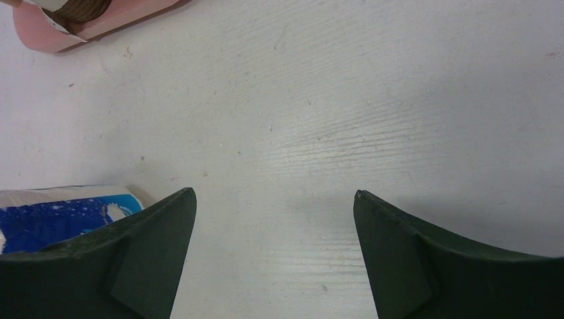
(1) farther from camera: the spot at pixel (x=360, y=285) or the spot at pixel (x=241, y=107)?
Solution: the spot at pixel (x=241, y=107)
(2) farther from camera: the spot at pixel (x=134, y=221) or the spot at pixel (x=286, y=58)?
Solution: the spot at pixel (x=286, y=58)
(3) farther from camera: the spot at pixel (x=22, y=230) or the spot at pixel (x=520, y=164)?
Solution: the spot at pixel (x=22, y=230)
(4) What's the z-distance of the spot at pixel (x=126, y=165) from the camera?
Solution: 33.2 cm
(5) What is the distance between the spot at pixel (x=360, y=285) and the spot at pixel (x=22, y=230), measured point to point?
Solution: 25.4 cm
